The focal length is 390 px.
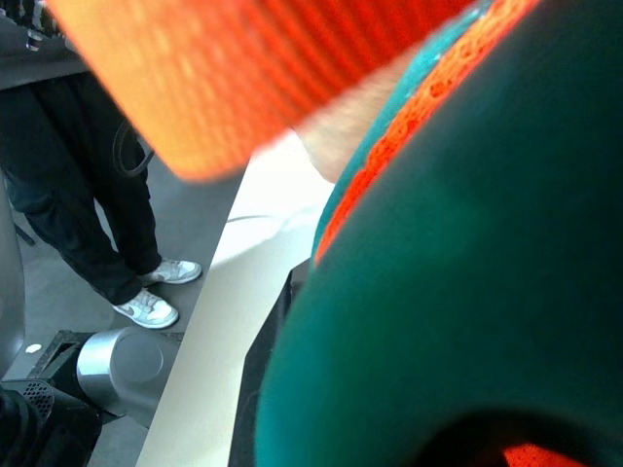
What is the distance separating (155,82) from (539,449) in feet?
0.29

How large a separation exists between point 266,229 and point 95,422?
0.686 ft

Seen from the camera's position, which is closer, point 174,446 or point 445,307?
point 445,307

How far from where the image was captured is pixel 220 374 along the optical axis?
279 millimetres

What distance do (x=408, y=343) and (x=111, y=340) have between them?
309 millimetres

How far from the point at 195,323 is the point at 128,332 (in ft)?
0.18

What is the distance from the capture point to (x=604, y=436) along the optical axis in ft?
0.20

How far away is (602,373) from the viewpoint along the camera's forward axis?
0.185 feet

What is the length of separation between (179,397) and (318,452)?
249 millimetres

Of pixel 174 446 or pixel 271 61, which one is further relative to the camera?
pixel 174 446

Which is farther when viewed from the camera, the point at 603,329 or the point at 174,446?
the point at 174,446

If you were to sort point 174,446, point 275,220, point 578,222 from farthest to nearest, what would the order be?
point 275,220 > point 174,446 > point 578,222

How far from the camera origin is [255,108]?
0.211 ft

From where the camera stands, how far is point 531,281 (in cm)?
5.3

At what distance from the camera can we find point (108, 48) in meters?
0.06

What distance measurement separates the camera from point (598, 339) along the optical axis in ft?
0.18

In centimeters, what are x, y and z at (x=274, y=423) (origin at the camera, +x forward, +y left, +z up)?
(6.9, 0.6, -3.4)

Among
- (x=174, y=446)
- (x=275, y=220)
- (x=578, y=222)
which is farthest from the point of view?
(x=275, y=220)

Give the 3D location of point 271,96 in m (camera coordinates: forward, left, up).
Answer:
(0.063, 0.006, 0.023)

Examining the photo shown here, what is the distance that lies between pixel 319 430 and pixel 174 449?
0.23m

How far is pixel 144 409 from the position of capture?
0.30m

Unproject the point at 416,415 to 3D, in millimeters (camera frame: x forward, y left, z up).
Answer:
(58, -17, -28)

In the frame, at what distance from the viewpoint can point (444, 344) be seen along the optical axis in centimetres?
5.7
